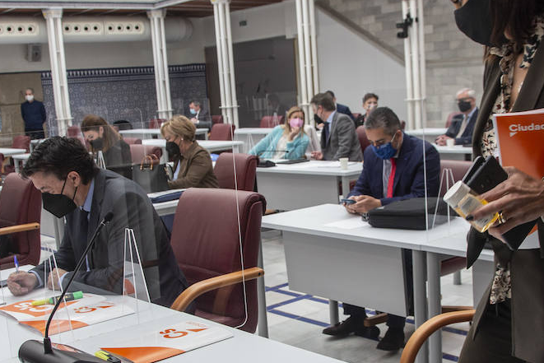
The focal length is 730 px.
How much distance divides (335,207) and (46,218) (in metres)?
2.87

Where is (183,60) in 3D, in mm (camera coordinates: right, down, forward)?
(-2341, -3195, 19790)

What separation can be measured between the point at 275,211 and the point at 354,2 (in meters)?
9.55

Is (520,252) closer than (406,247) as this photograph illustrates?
Yes

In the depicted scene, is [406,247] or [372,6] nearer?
[406,247]

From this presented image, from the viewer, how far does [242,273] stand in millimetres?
3030

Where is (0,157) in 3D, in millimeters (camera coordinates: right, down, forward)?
(-1899, -161, 5257)

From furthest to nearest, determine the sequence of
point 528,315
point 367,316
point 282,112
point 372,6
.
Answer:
point 372,6 → point 282,112 → point 367,316 → point 528,315

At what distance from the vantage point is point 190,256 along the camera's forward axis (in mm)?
3278

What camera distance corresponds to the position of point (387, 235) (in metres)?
3.35

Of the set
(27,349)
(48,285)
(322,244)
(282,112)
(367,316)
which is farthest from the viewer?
(282,112)

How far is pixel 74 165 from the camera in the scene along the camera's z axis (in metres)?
2.69

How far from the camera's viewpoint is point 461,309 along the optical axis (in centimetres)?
232

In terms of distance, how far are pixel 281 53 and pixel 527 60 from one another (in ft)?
54.7

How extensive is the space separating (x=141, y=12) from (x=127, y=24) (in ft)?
1.89

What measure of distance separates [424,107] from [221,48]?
5238mm

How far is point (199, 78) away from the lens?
65.2ft

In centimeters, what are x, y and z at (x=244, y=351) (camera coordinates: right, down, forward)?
(-7, 46, 198)

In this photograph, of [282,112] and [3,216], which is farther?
[282,112]

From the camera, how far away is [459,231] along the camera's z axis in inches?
132

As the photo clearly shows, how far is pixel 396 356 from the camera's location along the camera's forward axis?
4.01m

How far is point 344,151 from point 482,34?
5.13 metres

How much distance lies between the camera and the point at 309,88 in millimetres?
12689
